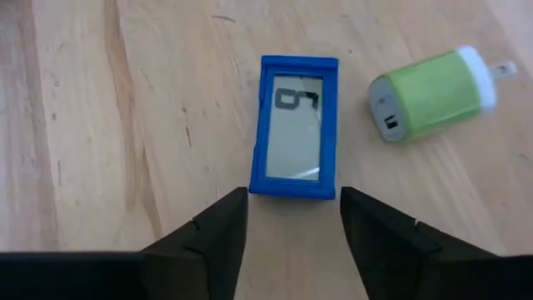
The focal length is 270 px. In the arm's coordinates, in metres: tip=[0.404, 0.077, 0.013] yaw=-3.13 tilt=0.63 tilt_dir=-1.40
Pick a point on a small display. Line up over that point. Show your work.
Small display: at (293, 152)
Spot straight below the gripper: (294, 197)
Gap right in the picture ~ 0.000 m
Gap up in the picture ~ 0.019 m
Picture right, in the arm's axes = (cos(yaw), sin(yaw)) = (cos(-3.13), sin(-3.13)) = (-1.000, -0.012)
Picture up, in the arm's axes = (-sin(yaw), cos(yaw)) = (0.012, -1.000)
Move = gap right * picture right + gap up * picture up = 0.000 * (-1.000, -0.012) + 0.019 * (0.012, -1.000) = (0.000, -0.019) m
New position = tip + move = (0.404, 0.077) + (0.000, -0.019) = (0.404, 0.058) m
Distance to move = sqrt(0.000**2 + (-0.019)**2) = 0.019 m
Lined up before moving (within 0.02 m)? 0.019 < 0.02, so yes
